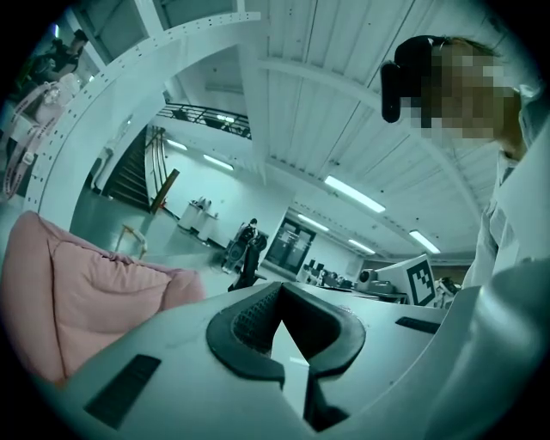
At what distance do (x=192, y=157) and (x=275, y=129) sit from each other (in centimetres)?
357.0

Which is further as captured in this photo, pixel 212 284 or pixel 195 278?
pixel 212 284

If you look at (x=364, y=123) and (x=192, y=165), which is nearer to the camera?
(x=364, y=123)

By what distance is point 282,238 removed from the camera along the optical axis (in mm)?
4911

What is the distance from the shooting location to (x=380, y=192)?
2.148 metres

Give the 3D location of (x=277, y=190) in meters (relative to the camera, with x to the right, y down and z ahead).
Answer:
(-0.027, -0.904, 3.989)

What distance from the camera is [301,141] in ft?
6.751

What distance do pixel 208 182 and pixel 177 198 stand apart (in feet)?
3.799

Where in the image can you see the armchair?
(77,301)

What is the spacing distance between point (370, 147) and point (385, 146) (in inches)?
8.20

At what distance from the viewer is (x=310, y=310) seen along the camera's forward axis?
0.072m

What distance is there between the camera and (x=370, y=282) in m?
0.145

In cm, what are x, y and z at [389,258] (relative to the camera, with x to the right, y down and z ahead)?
(400.8, 140.2, 372.7)

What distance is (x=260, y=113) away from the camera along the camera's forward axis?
5.465 feet

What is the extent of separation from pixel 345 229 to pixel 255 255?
4095 mm

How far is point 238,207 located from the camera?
373.0 centimetres

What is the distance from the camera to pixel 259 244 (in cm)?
136.9

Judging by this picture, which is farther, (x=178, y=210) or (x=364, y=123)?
(x=178, y=210)
